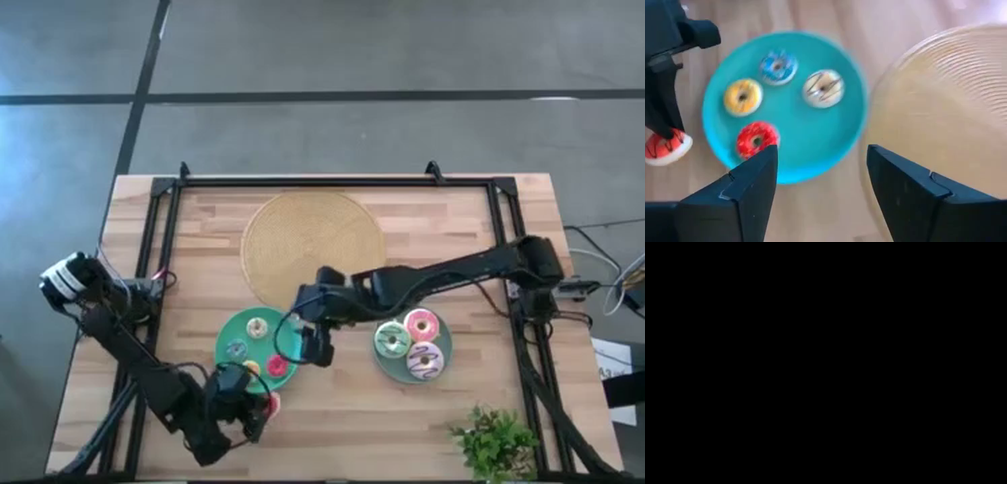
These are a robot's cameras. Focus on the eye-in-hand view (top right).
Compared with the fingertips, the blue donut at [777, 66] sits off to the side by 0.05 m to the left.
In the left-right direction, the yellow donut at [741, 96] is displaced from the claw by 0.09 m to the left.
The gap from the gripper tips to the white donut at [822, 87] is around 0.17 m.
